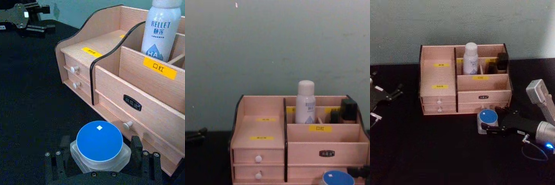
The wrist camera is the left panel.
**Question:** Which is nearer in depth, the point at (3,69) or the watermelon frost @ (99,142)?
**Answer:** watermelon frost @ (99,142)

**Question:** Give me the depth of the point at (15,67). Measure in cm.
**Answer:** 42.6

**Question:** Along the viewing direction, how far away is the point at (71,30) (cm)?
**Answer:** 65.3

